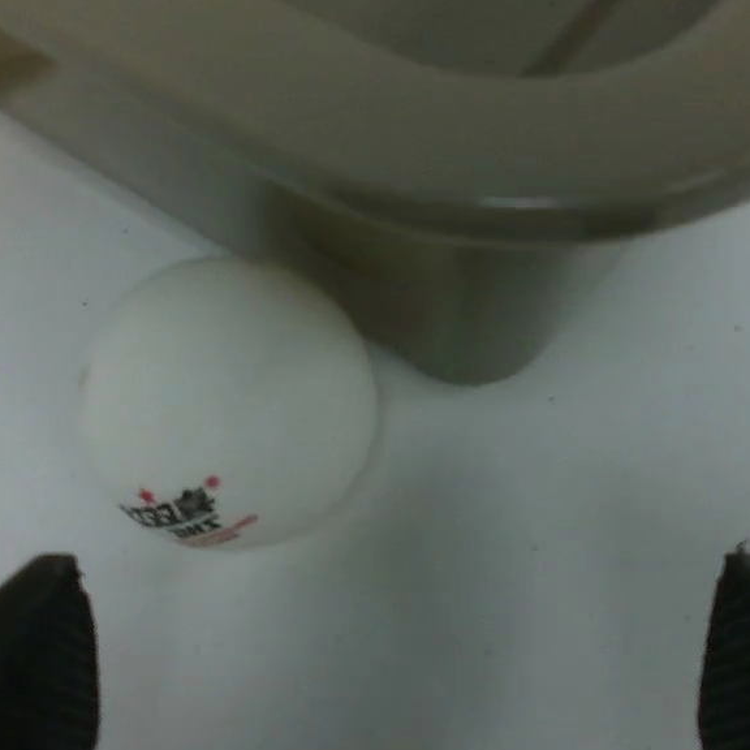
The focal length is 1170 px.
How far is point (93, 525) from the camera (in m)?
0.18
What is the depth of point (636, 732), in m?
0.16
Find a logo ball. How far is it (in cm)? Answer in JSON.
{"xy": [227, 399], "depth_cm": 14.8}
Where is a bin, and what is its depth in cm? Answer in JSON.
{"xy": [370, 136], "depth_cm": 9.7}
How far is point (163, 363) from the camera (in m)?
0.15
